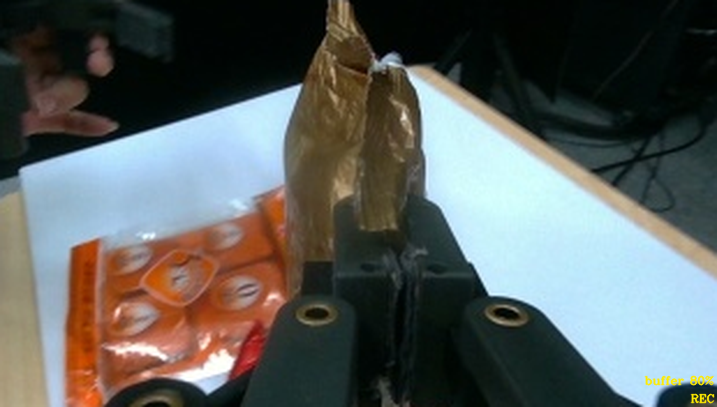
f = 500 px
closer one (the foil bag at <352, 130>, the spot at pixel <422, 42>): foil bag at <352, 130>
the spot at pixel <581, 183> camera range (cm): 51.3
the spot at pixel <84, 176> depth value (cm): 53.4
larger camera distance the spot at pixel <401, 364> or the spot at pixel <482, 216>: spot at pixel <482, 216>
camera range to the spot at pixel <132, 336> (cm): 35.8
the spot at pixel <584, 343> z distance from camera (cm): 37.4
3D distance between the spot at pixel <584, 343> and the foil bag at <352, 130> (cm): 32.8
